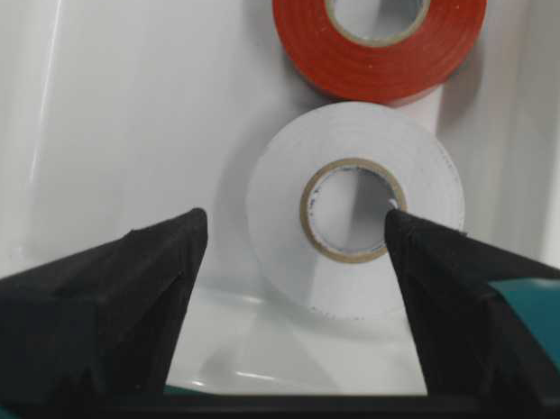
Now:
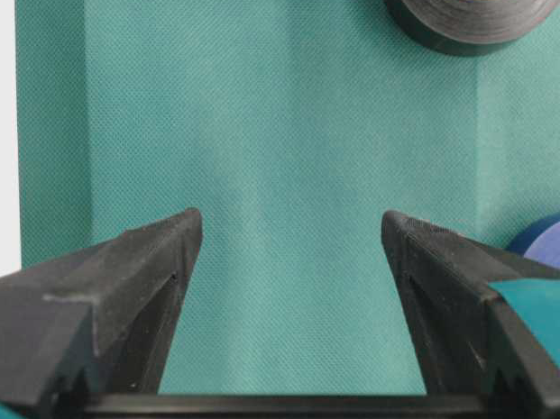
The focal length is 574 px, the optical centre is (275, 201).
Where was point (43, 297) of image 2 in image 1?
on the gripper
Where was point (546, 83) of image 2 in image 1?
out of view
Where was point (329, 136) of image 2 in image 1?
out of view
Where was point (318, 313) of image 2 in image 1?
out of view
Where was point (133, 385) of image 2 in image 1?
on the gripper
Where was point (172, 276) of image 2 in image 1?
on the gripper
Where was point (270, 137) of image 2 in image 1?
out of view
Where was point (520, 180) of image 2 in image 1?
out of view
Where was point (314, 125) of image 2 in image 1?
out of view
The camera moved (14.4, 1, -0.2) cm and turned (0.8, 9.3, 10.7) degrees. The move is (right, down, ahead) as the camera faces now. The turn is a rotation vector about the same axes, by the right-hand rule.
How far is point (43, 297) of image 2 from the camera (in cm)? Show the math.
Same point in image 1: it moves with the camera, so can't triangulate
Depth ≈ 9.2 cm
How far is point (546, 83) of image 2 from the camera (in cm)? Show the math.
Same point in image 1: out of view, so can't triangulate
Depth ≈ 22.8 cm
